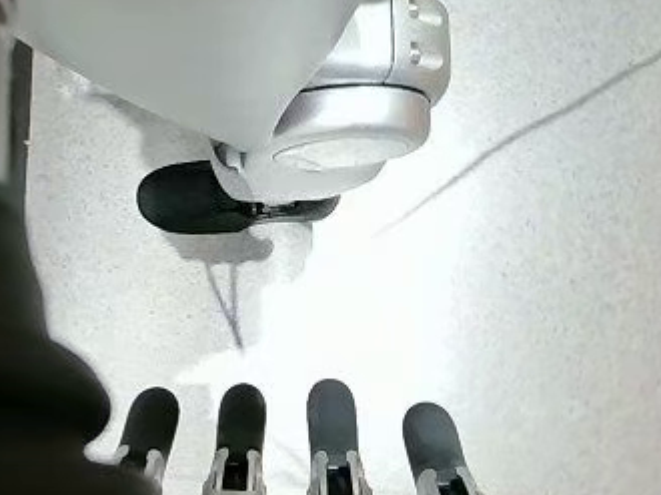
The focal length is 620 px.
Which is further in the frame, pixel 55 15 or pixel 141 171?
pixel 141 171

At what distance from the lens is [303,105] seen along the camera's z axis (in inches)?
10.56

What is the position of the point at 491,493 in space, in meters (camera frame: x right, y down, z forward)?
(0.143, 0.222, 0.578)

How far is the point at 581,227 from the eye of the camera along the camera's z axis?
0.60m

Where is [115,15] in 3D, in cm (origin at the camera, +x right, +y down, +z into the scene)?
(-4.7, -5.1, 13.8)

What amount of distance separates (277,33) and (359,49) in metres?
0.11

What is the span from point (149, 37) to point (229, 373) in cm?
44.3

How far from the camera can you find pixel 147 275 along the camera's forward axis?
0.56 meters

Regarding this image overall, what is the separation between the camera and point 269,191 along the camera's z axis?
1.192ft

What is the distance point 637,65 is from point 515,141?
0.12 m

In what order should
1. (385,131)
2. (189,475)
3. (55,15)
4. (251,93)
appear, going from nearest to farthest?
1. (55,15)
2. (251,93)
3. (385,131)
4. (189,475)

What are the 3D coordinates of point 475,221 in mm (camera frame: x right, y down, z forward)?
(129, -22, 589)

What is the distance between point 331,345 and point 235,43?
1.426 feet

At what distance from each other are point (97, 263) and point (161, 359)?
106mm

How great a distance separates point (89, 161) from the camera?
0.56 meters

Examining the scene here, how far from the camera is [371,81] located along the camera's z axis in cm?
27.2

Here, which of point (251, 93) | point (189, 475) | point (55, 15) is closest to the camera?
point (55, 15)

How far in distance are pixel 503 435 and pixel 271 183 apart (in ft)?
1.20

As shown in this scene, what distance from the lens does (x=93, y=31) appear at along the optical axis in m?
0.14

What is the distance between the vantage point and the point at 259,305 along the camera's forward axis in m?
0.57

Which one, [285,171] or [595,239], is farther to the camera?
[595,239]

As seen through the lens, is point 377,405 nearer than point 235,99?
No

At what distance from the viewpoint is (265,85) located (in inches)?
7.69
